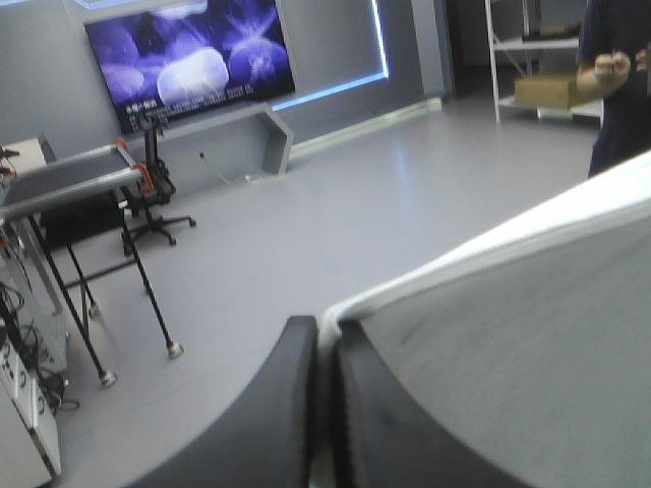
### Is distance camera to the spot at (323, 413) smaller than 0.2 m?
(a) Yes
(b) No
(a) Yes

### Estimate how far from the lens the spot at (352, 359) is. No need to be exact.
0.1 m

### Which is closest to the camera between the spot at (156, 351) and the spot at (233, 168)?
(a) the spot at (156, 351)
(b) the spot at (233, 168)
(a) the spot at (156, 351)

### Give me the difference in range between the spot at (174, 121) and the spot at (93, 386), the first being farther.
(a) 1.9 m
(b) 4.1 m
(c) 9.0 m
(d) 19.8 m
(a) 1.9 m

